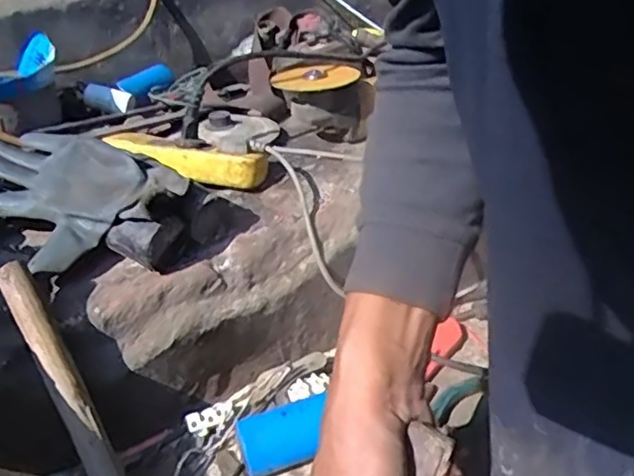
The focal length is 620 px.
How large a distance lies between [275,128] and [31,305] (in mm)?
402

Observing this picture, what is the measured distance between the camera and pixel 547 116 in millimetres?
255

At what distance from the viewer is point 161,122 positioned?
83.8cm

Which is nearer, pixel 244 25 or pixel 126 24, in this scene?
pixel 126 24

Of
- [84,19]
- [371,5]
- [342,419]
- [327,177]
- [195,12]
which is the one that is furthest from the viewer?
[371,5]

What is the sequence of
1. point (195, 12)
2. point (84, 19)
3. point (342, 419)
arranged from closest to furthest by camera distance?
1. point (342, 419)
2. point (84, 19)
3. point (195, 12)

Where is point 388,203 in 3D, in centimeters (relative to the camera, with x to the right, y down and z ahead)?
(4.4, -2.2, 38.9)

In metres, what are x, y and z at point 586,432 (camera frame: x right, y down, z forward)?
(0.136, 0.098, 0.322)

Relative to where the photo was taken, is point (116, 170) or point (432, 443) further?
point (116, 170)

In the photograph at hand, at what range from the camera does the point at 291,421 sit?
531 millimetres

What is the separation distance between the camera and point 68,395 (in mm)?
475

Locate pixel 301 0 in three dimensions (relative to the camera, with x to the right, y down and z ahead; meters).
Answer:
(-0.028, -0.417, 1.088)

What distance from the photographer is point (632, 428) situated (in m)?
0.336

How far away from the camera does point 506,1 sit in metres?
0.233

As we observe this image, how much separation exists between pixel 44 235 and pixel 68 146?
10.2 centimetres

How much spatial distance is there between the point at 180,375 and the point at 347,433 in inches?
10.79

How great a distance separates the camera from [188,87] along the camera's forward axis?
0.934 meters

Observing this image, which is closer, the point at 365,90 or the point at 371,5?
the point at 365,90

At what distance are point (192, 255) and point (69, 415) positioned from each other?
18.1 centimetres

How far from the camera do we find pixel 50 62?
780 millimetres

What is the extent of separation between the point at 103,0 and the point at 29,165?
406mm

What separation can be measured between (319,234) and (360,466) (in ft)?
1.065

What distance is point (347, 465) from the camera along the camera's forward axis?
332 millimetres
